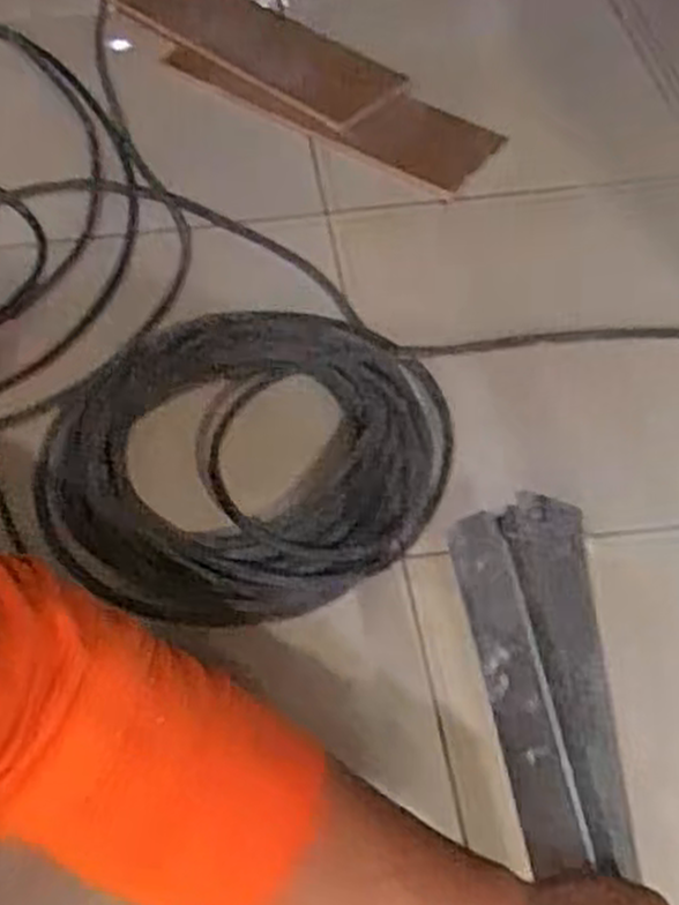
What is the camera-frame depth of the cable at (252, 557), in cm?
77.2
